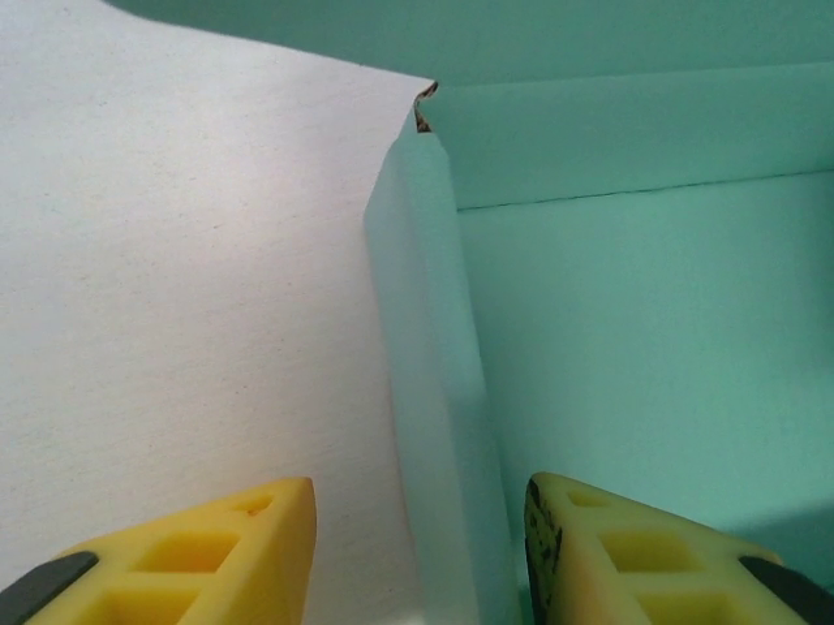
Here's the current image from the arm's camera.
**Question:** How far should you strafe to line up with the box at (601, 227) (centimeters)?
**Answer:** right 4.0 centimeters

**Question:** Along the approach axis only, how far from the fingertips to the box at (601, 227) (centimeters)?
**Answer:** approximately 4.4 centimeters

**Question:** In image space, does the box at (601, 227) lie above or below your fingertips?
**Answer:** above

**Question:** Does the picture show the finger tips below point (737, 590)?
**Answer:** no

